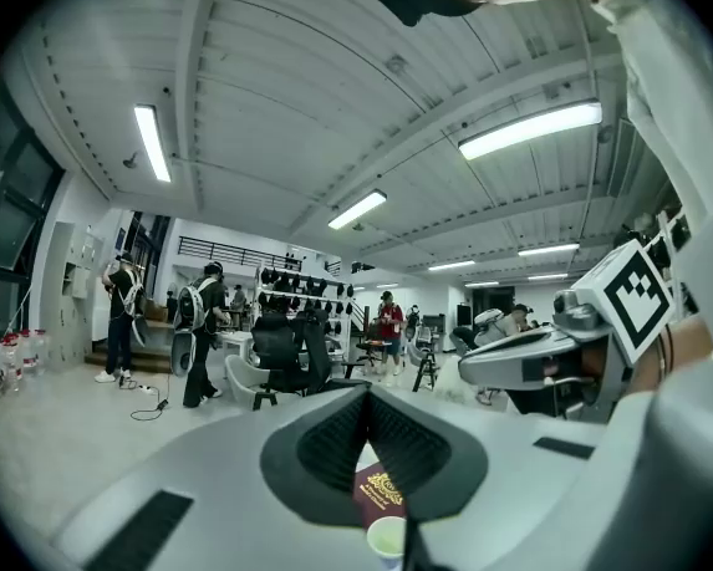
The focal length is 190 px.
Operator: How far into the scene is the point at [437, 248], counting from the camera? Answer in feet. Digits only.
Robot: 13.7
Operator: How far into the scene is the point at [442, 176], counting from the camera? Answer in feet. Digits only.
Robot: 6.6
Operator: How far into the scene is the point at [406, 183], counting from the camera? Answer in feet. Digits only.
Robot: 7.4
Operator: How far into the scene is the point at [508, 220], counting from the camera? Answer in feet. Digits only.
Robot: 8.5
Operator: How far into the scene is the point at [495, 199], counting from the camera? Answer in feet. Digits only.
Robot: 7.2
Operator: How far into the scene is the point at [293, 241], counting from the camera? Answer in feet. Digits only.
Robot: 12.9
